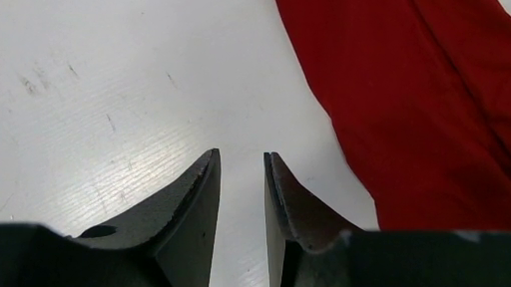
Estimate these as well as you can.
**Question:** How far does the arm still need to advance before the fingertips are even with the maroon cloth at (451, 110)? Use centimetres. Just the number.
**Answer:** 15

**Question:** For alignment with the maroon cloth, what lateral step should the arm take? Use centimetres.
**Answer:** right by 19

